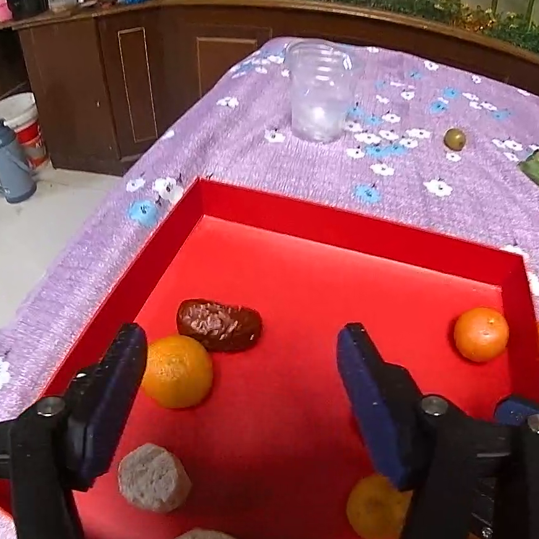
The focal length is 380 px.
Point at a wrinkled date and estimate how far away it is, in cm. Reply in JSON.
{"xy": [221, 327], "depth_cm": 18.3}
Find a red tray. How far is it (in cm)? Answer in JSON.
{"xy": [273, 456], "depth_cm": 15.3}
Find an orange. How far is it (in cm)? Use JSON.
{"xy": [177, 378], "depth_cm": 15.8}
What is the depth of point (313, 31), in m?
1.129
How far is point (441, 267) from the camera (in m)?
0.230
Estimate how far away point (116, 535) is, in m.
0.120
